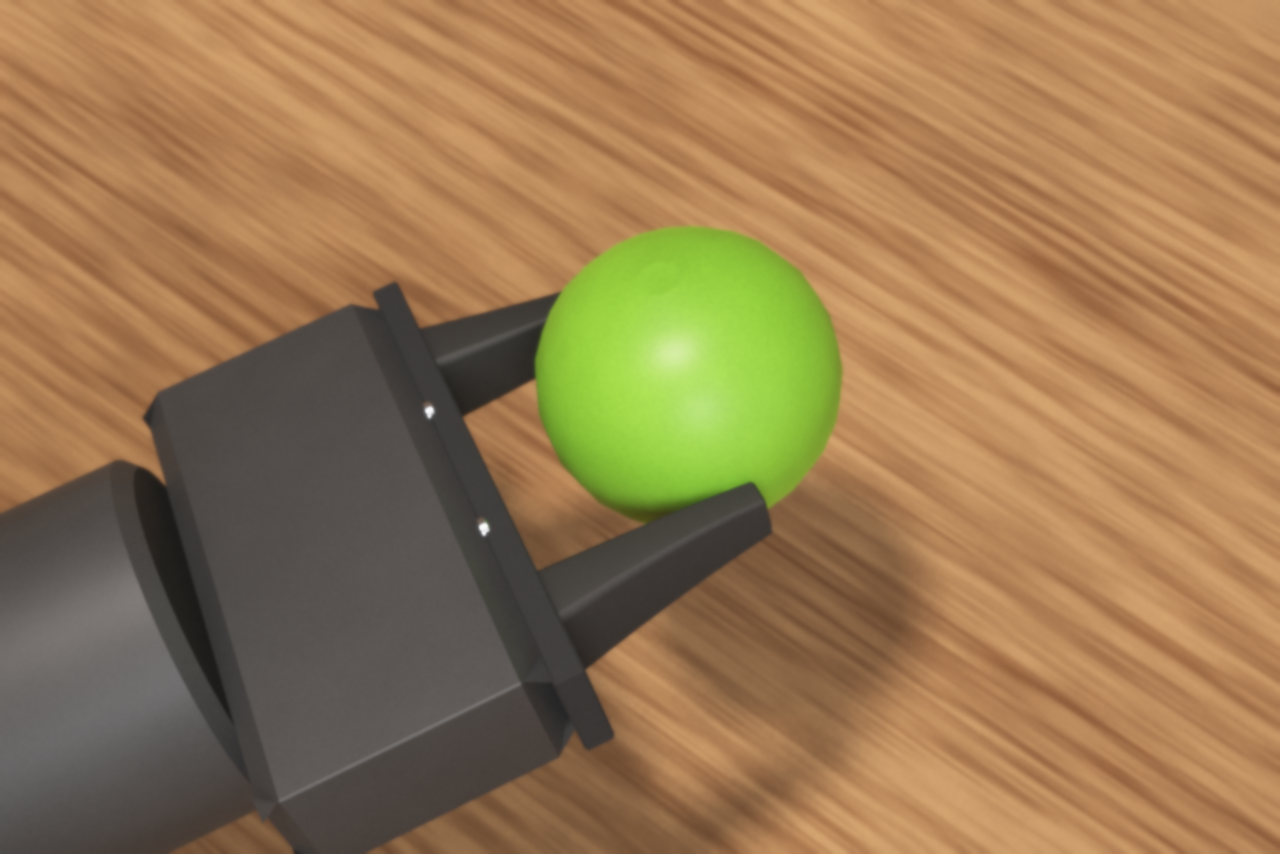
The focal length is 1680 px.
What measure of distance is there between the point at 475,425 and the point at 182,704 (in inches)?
6.94

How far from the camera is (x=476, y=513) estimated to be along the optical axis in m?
0.31

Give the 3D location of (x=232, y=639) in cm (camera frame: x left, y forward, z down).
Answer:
(7.3, 30.3, 3.8)

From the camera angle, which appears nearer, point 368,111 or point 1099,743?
point 1099,743

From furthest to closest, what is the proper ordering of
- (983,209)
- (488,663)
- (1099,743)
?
(983,209) → (1099,743) → (488,663)

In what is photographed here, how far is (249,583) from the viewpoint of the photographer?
310mm

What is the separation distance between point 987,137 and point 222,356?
22.2cm

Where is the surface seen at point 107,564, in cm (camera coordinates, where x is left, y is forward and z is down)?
(9.2, 29.1, 2.4)

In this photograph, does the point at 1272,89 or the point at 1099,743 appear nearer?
the point at 1099,743

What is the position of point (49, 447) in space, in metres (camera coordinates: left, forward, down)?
(0.163, 0.462, 0.006)

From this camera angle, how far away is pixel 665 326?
0.993 ft

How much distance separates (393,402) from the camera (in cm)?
33.3

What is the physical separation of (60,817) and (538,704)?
85 mm

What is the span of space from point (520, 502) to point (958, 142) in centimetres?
15.9

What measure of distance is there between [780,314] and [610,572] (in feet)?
0.19

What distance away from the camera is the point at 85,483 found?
1.011ft

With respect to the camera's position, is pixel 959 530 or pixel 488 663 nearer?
pixel 488 663

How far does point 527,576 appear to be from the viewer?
29.9cm

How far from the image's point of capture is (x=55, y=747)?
0.28m

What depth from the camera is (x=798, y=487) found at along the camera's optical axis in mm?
442

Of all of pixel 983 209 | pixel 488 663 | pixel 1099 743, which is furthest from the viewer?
pixel 983 209

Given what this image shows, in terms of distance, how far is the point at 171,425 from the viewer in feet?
1.12
